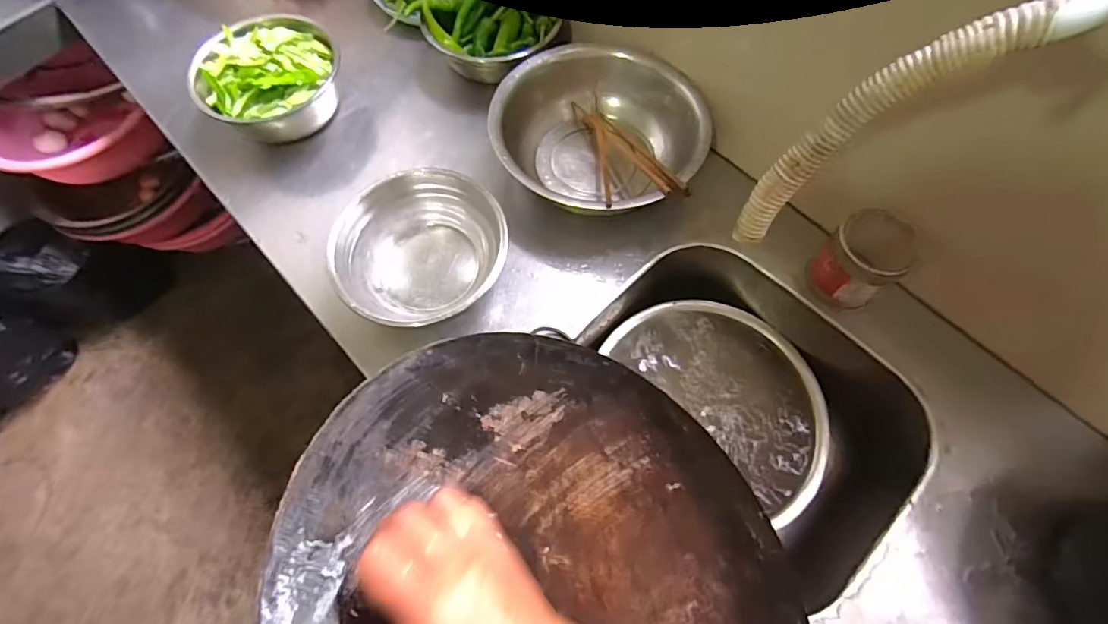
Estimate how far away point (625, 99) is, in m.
0.597
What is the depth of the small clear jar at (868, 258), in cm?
56.1
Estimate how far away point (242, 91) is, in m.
0.647
